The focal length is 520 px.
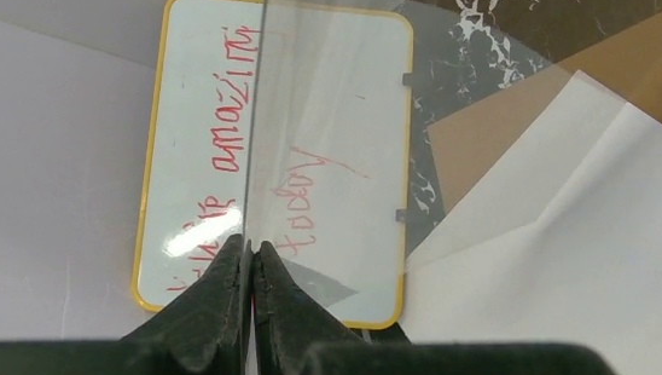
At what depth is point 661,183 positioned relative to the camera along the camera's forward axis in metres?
0.432

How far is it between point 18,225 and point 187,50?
24.8 centimetres

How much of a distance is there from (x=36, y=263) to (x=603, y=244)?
19.22 inches

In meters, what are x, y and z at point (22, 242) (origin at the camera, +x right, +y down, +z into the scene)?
(-0.284, 0.051, 0.446)

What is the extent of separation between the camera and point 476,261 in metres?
0.527

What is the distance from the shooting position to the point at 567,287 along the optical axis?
467 mm

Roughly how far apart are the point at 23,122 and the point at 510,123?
480 millimetres

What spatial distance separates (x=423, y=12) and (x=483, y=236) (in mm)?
242

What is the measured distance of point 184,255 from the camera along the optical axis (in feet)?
1.702

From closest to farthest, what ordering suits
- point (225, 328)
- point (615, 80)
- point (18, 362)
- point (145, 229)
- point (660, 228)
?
point (18, 362), point (225, 328), point (660, 228), point (615, 80), point (145, 229)

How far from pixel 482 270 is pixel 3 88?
51.0cm

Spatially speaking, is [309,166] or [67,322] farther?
[309,166]

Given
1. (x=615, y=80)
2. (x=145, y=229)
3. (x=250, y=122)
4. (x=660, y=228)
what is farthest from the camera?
(x=250, y=122)

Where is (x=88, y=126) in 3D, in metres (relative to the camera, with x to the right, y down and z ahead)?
(-0.266, -0.067, 0.543)

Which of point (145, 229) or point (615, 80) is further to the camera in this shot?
point (145, 229)

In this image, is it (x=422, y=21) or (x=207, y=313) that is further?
(x=422, y=21)

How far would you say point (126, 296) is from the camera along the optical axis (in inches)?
19.58

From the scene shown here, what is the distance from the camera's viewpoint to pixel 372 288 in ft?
1.820

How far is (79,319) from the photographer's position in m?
0.455

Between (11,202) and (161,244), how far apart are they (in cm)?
14.7

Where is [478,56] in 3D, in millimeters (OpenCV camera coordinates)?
(146, -132, 546)

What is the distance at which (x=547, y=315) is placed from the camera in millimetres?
475

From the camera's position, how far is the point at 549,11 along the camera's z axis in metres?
0.517
